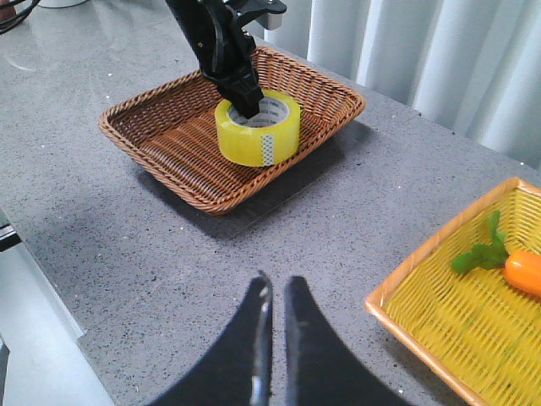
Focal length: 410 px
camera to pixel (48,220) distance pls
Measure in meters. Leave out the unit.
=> 0.538
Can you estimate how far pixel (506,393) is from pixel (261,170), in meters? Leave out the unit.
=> 0.384
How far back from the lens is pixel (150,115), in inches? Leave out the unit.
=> 24.6
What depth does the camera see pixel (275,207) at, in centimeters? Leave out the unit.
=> 55.9
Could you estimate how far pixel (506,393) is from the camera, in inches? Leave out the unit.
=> 14.7
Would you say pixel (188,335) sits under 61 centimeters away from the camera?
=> yes
